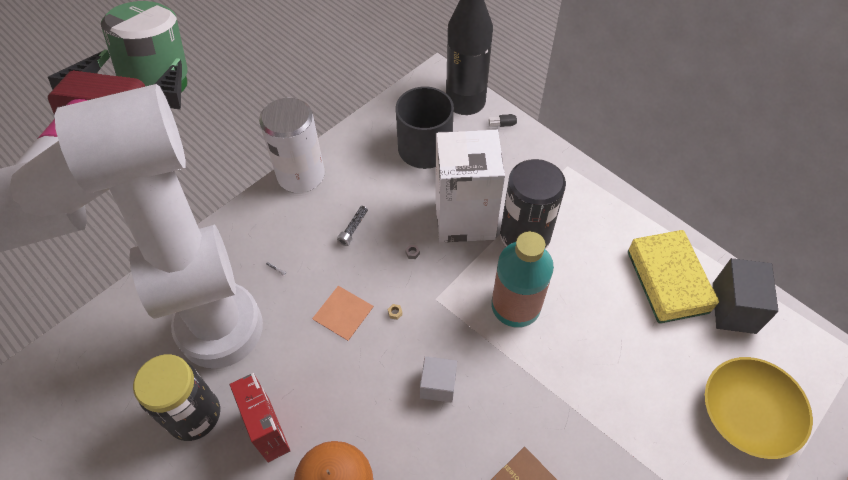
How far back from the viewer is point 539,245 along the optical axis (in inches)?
27.96

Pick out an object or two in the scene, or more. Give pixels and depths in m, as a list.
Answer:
- box (259, 418): 0.676 m

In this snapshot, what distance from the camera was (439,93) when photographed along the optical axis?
0.92 metres

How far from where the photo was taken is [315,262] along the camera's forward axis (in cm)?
86.7

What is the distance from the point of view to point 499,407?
0.76 metres

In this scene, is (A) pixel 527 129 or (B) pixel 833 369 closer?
(B) pixel 833 369

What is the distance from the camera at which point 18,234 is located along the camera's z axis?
626 millimetres

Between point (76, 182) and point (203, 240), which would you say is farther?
point (203, 240)

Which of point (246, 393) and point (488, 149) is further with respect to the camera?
point (488, 149)

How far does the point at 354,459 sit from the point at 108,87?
0.48 metres

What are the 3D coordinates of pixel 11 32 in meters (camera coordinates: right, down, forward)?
(-1.263, -0.635, 2.078)

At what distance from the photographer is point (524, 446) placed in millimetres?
713

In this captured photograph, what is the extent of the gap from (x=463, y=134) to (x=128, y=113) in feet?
1.23

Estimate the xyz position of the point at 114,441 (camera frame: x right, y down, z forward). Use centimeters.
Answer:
(-34.1, 22.2, 74.7)

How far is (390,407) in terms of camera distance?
0.77 m

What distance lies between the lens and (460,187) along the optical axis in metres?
0.78

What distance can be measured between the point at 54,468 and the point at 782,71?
3.700 feet

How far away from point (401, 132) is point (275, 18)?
4.540ft
